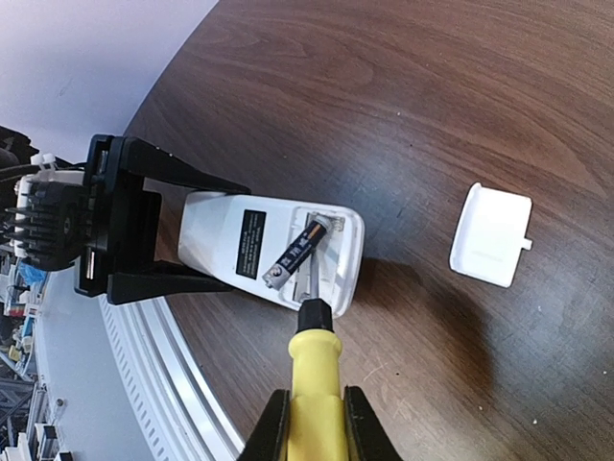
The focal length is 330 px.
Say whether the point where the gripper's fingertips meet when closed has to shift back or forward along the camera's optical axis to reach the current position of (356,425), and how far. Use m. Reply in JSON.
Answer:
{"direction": "back", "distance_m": 0.023}

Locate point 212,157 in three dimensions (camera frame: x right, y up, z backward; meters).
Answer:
(-0.100, 0.072, -0.313)

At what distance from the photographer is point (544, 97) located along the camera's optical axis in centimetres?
15.2

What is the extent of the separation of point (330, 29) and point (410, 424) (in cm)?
32.6

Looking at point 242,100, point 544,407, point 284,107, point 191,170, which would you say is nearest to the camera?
point 544,407

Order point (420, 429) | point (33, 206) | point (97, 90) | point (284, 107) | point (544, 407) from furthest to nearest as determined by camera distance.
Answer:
1. point (97, 90)
2. point (284, 107)
3. point (420, 429)
4. point (544, 407)
5. point (33, 206)

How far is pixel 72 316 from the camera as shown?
44.6 cm

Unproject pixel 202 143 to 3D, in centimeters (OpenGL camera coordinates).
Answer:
(-11.8, 9.2, -33.3)

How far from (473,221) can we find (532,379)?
0.292 ft

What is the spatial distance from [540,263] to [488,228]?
34 mm

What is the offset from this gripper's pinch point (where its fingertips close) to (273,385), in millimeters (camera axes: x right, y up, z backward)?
(-27, -52, -110)

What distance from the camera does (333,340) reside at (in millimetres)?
105

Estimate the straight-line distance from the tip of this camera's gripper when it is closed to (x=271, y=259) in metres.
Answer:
0.086

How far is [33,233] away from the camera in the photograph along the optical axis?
0.299 feet

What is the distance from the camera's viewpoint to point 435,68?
20.0 centimetres

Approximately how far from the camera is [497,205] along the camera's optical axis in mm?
154

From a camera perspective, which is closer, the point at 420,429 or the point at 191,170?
the point at 420,429

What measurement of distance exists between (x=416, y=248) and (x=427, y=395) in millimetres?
82

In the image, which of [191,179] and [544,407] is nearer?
[544,407]

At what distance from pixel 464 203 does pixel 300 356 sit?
12.5cm

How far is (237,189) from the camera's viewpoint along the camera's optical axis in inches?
7.36

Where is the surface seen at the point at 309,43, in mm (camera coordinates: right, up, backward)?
(-2, 181, -284)

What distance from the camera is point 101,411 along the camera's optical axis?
32.0 cm

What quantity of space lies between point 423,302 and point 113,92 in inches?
24.32

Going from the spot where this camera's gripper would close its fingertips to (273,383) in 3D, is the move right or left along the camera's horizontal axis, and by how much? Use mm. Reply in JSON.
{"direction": "left", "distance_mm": 27}

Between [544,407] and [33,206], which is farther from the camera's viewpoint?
[544,407]

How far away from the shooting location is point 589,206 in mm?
126
